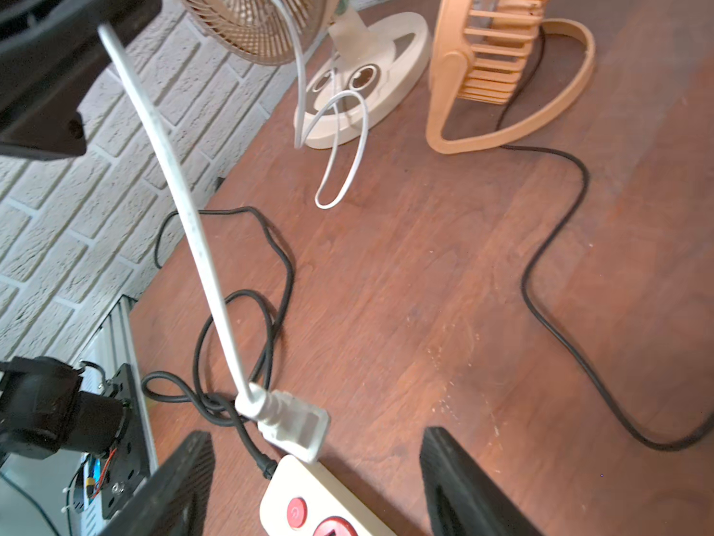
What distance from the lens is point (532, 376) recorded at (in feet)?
0.656

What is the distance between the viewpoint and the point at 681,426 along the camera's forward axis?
163 mm

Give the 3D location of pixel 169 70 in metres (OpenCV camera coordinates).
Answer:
(-0.331, -0.325, 0.533)

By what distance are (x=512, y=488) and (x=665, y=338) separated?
4.05 inches

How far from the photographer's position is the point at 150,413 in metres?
0.388

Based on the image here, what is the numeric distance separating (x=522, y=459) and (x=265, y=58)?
1.428 ft

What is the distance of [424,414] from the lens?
220 mm

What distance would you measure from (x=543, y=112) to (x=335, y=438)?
0.923 feet

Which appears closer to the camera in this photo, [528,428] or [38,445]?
[528,428]

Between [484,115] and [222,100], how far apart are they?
508mm

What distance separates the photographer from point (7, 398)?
0.299 m

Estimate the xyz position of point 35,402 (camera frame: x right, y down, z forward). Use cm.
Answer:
(-34.3, 13.4, 30.8)

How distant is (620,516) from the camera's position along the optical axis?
15.9cm

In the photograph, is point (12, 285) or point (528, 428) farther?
point (12, 285)

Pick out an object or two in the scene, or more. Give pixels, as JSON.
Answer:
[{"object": "flat white cord", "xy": [222, 321]}]

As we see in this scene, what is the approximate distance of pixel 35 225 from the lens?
0.482 m

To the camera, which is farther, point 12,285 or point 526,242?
point 12,285

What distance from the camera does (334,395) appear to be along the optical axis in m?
0.263
